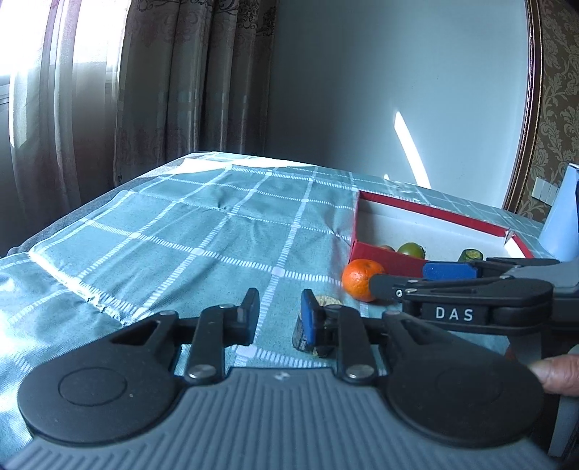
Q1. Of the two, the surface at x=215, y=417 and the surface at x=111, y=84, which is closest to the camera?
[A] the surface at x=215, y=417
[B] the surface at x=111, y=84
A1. [A]

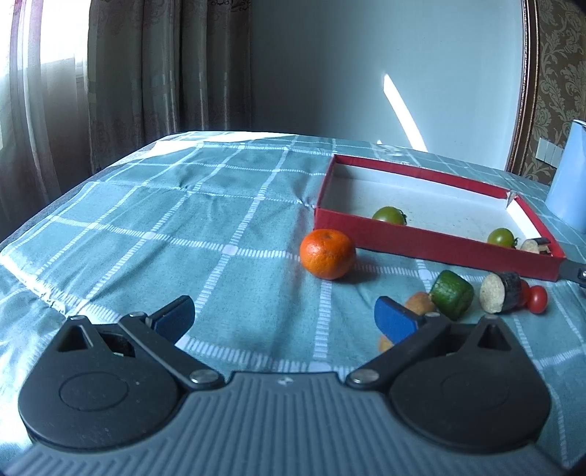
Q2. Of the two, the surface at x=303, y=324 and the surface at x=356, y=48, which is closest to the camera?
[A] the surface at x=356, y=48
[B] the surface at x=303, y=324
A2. [B]

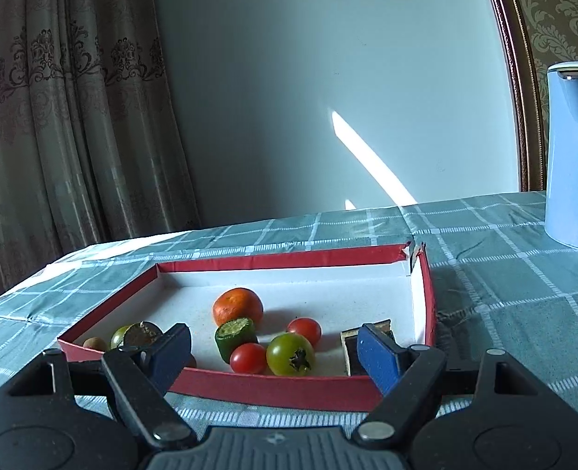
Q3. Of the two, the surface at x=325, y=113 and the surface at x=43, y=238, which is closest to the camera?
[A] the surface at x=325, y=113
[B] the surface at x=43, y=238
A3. [B]

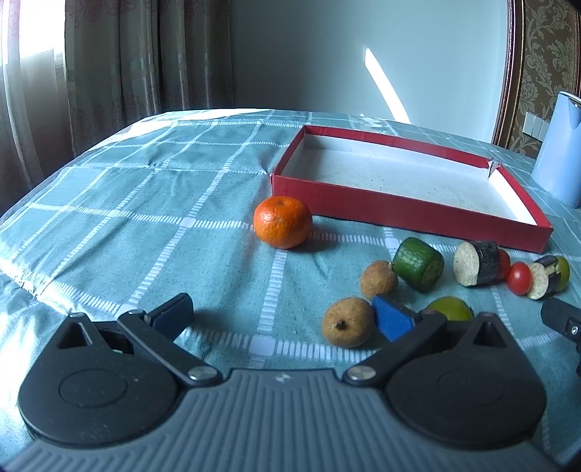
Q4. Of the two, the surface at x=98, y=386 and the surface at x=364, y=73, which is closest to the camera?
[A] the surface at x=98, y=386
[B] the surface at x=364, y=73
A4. [A]

